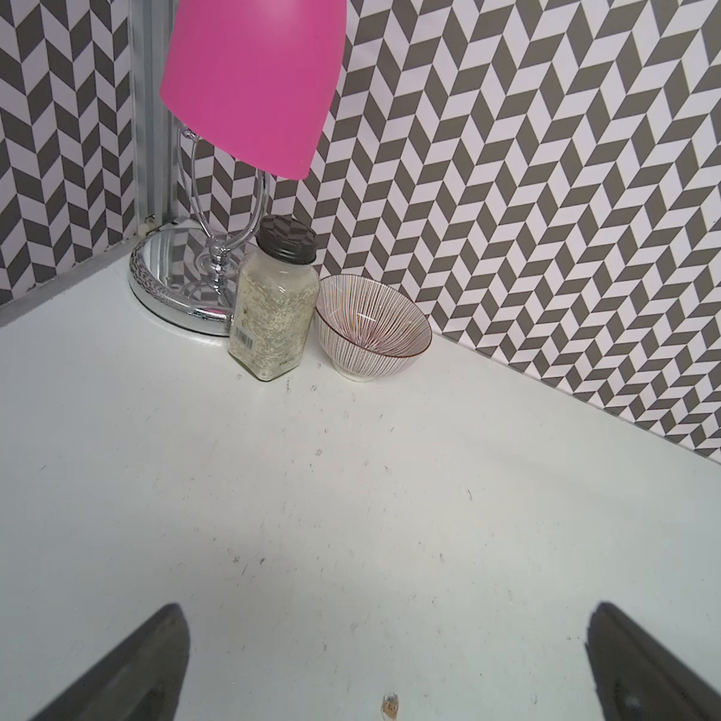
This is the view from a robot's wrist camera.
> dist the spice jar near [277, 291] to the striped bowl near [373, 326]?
around 14.2 centimeters
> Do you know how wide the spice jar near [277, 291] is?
around 5.8 centimeters
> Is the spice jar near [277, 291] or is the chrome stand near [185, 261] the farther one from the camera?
the chrome stand
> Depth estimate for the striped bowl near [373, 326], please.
around 41.3 centimeters
